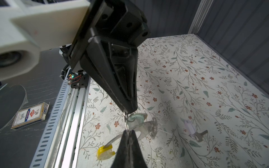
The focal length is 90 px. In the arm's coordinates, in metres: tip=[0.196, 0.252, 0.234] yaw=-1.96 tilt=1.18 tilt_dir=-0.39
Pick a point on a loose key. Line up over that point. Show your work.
Loose key: at (198, 136)
Going straight down, the gripper lands at: (129, 157)
Error right in the picture: about 0.217 m
Error up in the picture: about 0.047 m
Picture right, in the arm's axes = (cos(yaw), sin(yaw)) = (cos(-1.96), sin(-1.96)) = (-0.379, -0.925)
Picture up, in the arm's axes = (-sin(yaw), cos(yaw)) = (0.925, -0.379)
Move = error right * picture right + error up * picture up = 0.217 * (-0.379, -0.925) + 0.047 * (0.925, -0.379) = (-0.039, -0.219) m
Target = tip + move = (0.196, 0.252) + (-0.039, -0.219) = (0.157, 0.033) m
Length of the move = sqrt((-0.039)^2 + (-0.219)^2) = 0.222 m
Lined up before moving (within 0.02 m)? 0.222 >= 0.02, so no
